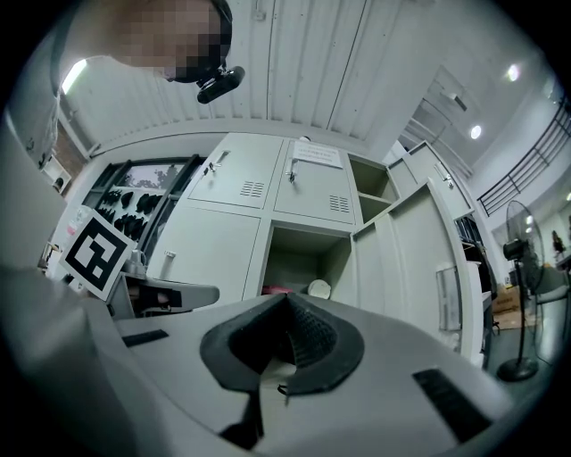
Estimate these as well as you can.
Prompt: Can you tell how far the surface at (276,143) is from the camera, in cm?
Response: 56.9 centimetres or so.

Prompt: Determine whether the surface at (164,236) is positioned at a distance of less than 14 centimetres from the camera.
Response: Nope.

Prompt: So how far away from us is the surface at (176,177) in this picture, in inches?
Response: It's about 50.1 inches away.

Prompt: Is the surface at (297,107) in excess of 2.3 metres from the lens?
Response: Nope.

